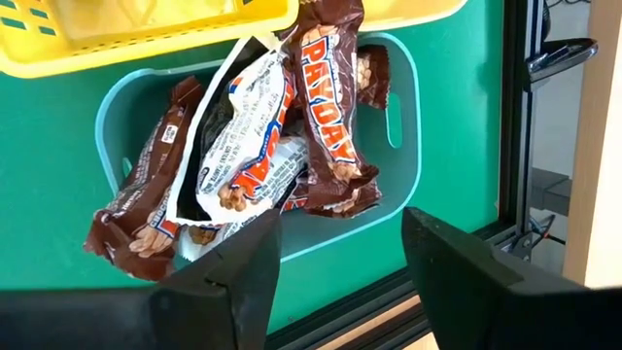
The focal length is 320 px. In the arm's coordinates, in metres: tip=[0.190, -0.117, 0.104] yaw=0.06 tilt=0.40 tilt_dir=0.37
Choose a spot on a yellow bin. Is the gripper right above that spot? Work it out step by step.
Yellow bin: at (63, 35)
Spot straight below the gripper: (290, 188)
Error right in the image ≈ -0.097 m
Error up in the image ≈ 0.074 m
Image right, in the arm's axes = (cos(yaw), sin(yaw)) = (cos(0.06), sin(0.06)) = (0.998, 0.060)
Image up, in the arm's axes = (-sin(yaw), cos(yaw)) = (-0.060, 0.998)
Move = error right × image right + error up × image up = -0.097 × (0.998, 0.060) + 0.074 × (-0.060, 0.998) = (-0.101, 0.068) m
Target = tip + move = (0.190, -0.117) + (-0.101, 0.068) = (0.089, -0.049) m
Distance to move = √((-0.101)² + 0.068²) = 0.122 m
Lined up (within 0.02 m)? 0.122 ≥ 0.02, so no
